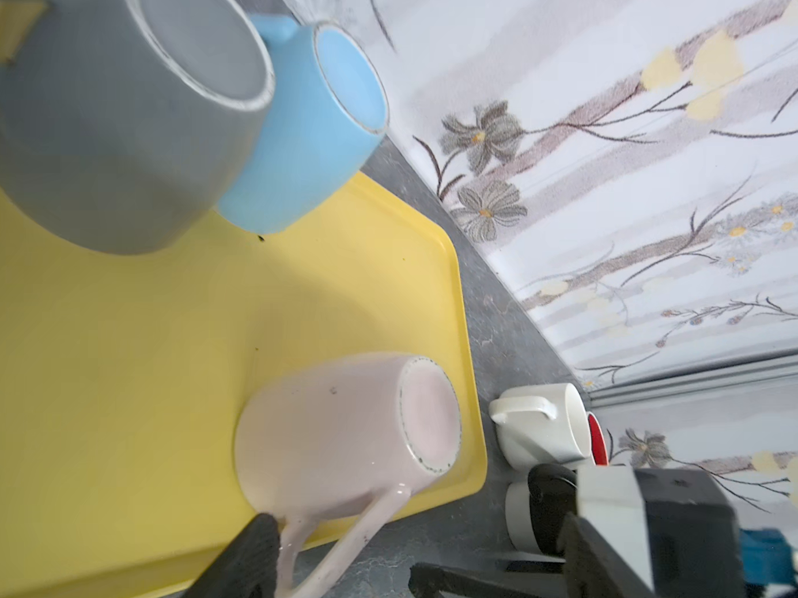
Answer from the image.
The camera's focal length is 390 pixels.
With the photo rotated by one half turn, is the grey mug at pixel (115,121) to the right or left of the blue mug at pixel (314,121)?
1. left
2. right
2
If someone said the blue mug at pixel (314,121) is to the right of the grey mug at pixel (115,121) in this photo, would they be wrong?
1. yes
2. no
2
